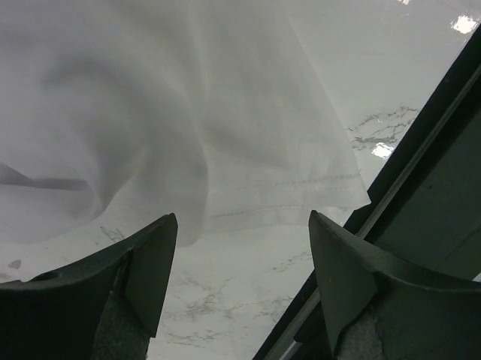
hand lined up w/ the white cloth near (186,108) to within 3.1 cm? no
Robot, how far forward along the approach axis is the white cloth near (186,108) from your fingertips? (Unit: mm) Looks like 51 mm.
